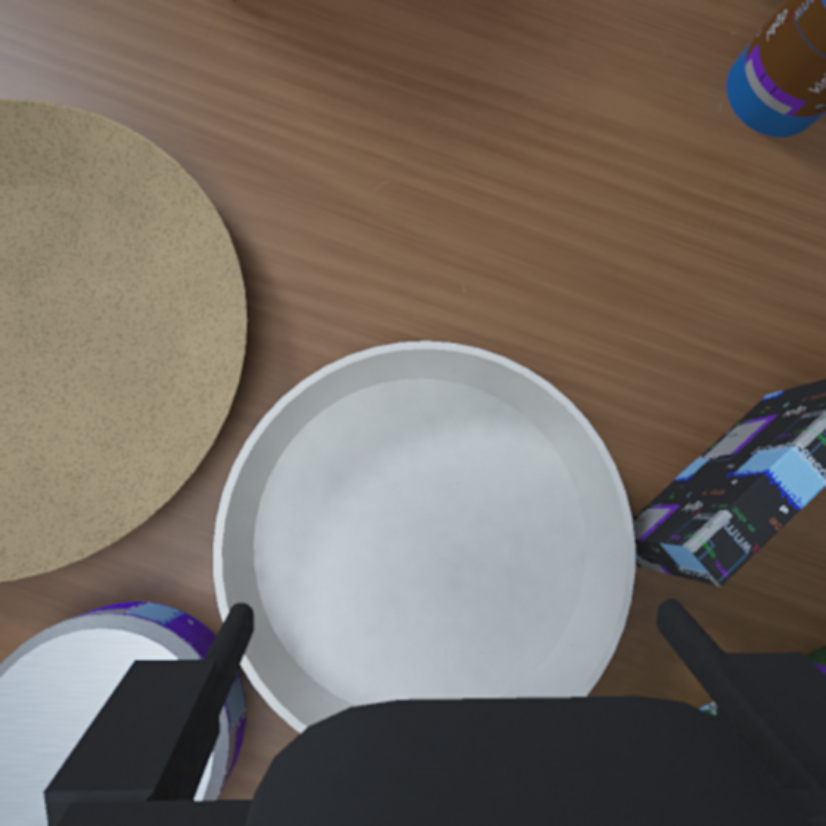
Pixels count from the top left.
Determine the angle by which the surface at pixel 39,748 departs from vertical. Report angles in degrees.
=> about 90°
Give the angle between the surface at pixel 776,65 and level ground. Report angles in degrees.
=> about 90°
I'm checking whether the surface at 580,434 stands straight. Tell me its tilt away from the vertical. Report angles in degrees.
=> about 8°
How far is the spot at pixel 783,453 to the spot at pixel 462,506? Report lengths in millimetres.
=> about 113 mm
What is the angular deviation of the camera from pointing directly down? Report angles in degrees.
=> about 9°
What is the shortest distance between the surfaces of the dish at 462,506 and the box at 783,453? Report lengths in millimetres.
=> about 5 mm
